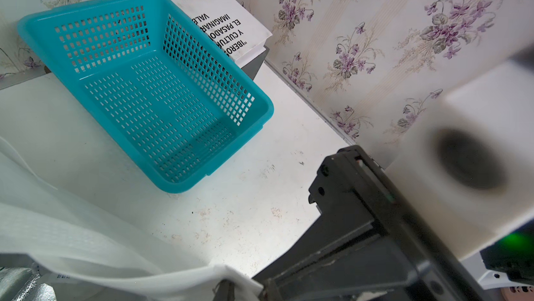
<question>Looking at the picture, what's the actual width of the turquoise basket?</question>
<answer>Probably around 14.0 inches.</answer>
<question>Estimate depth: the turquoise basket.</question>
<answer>Estimated at 18.5 inches.</answer>
